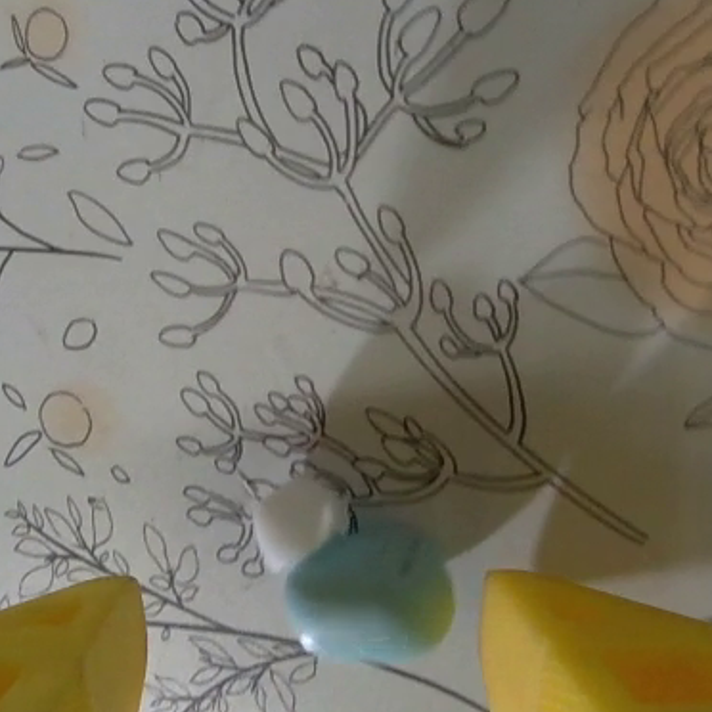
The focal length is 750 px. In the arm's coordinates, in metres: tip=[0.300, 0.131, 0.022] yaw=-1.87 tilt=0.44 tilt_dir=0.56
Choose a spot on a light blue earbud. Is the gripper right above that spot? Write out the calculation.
Light blue earbud: pixel (370, 592)
Where the gripper would land: (318, 604)
Error right in the picture ≈ 0.007 m
Error up in the picture ≈ 0.002 m
Picture right, in the arm's axes = (cos(yaw), sin(yaw)) = (cos(-1.87), sin(-1.87)) = (-0.295, -0.956)
Picture up, in the arm's axes = (-sin(yaw), cos(yaw)) = (0.956, -0.295)
Move = error right · picture right + error up · picture up = 0.007 · (-0.295, -0.956) + 0.002 · (0.956, -0.295) = (0.000, -0.007) m
New position = tip + move = (0.300, 0.131) + (0.000, -0.007) = (0.300, 0.124) m
Distance to move = √(0.000² + (-0.007)²) = 0.007 m
Lined up (within 0.02 m)? 0.007 < 0.02, so yes
